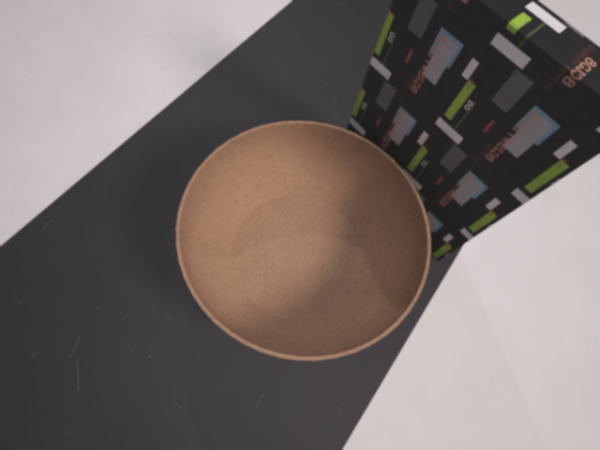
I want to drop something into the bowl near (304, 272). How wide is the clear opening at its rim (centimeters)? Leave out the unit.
15.6
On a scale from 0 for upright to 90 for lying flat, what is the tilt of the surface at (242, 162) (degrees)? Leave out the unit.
20
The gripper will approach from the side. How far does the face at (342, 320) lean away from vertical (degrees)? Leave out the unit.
46
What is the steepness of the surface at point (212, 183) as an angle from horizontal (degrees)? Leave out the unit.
74
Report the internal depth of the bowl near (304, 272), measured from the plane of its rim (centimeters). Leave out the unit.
5.6
